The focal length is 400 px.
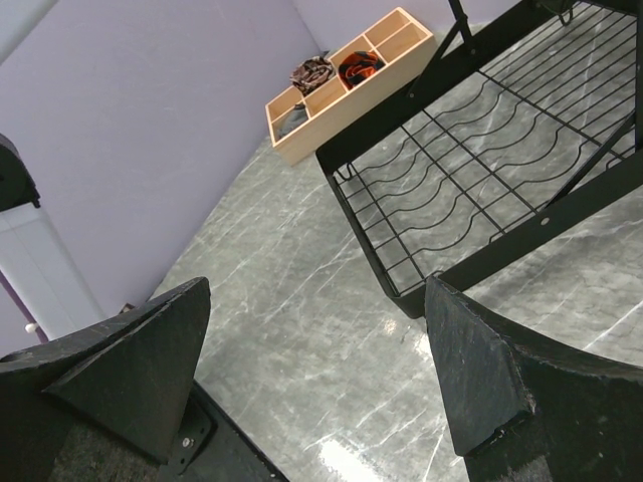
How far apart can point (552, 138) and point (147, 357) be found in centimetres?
47.9

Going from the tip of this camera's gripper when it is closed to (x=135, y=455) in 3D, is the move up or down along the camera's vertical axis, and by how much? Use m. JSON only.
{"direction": "down", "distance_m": 0.034}

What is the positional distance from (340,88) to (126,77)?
14.65 inches

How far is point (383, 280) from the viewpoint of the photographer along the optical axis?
413 mm

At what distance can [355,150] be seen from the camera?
57.2 centimetres

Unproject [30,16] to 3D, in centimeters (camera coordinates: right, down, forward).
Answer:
(-24.8, -18.4, 32.4)

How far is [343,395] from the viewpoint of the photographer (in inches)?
16.50

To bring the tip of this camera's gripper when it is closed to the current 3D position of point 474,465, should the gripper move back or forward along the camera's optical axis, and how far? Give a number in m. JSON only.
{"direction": "back", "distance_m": 0.053}

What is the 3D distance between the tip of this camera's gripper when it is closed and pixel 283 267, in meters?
0.44

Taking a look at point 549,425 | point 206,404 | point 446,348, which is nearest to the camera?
point 549,425

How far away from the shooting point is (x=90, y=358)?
0.08 meters

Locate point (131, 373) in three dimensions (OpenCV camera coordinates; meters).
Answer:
(-0.047, 0.032, 0.092)

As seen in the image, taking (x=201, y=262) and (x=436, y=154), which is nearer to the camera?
(x=436, y=154)

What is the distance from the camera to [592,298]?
0.34 metres

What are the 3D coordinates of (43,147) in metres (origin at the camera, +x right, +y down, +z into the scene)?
(-0.457, -0.147, 0.622)

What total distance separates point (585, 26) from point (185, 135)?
67.2cm

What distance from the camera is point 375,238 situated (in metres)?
0.50

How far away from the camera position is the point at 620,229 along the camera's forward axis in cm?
35.8

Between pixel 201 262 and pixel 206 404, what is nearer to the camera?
pixel 206 404

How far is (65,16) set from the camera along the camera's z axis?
0.61 metres

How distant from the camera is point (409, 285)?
437mm

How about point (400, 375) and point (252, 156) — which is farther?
point (252, 156)

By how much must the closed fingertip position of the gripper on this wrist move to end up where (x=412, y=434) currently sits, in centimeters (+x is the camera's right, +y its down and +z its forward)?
(8.1, 16.1, 21.1)

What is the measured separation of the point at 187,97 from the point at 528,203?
2.091 feet

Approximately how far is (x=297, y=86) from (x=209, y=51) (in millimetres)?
200

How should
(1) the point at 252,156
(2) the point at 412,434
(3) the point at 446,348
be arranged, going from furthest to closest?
(1) the point at 252,156 > (2) the point at 412,434 > (3) the point at 446,348

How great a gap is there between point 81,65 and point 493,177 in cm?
65.2
